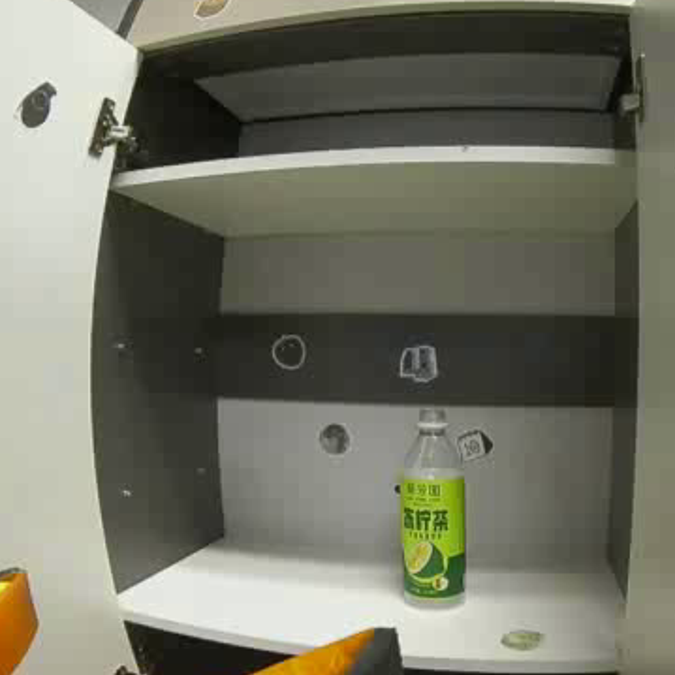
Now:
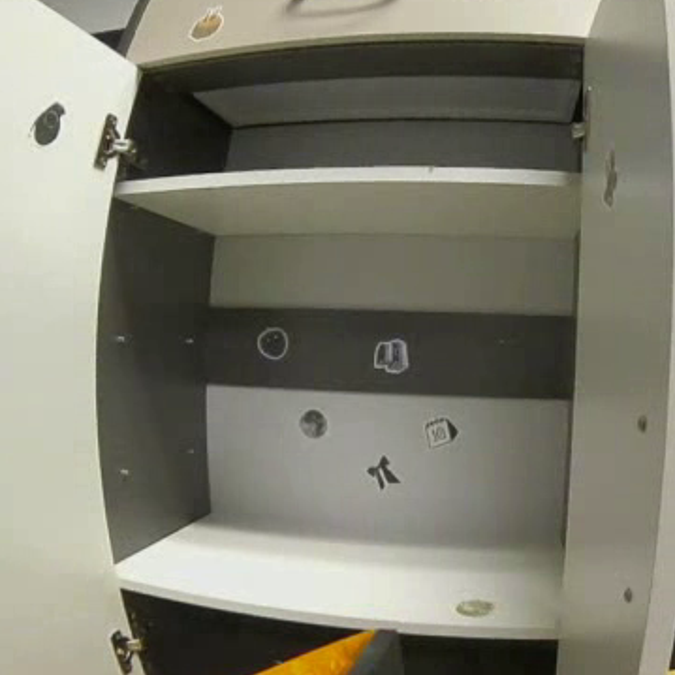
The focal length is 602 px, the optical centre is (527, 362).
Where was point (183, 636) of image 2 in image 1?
[195, 674]
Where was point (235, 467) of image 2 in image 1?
[250, 487]
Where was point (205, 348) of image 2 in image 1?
[215, 359]
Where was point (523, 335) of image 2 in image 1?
[561, 339]
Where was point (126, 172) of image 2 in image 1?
[125, 162]
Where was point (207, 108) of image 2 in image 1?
[215, 100]
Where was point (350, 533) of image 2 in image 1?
[379, 557]
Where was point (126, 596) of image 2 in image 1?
[131, 629]
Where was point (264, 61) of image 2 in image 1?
[277, 40]
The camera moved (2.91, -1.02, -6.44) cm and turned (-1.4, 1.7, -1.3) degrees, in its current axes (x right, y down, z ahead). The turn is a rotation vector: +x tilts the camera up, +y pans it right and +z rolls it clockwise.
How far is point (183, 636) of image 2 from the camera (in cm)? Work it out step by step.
Same point in image 1: (195, 674)
Lens distortion: too large to triangulate
Estimated depth ~ 61.0 cm
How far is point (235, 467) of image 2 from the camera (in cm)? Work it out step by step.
Same point in image 1: (250, 487)
Lens distortion: too large to triangulate
Estimated depth ~ 77.4 cm
